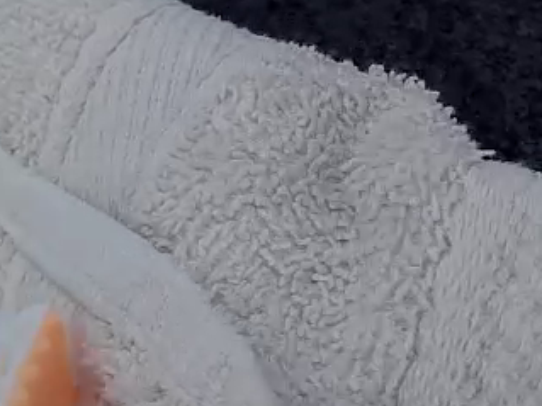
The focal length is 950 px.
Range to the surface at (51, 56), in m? It's about 0.145 meters away.
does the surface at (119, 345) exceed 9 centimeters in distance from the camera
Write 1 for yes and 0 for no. 1
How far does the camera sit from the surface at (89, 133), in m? Maybe 0.138 meters.
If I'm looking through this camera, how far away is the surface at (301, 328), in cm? Maybe 11.8 centimeters.
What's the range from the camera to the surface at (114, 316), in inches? About 4.9 inches from the camera.
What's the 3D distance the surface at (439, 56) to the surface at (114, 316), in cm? Just about 6.2 centimeters.
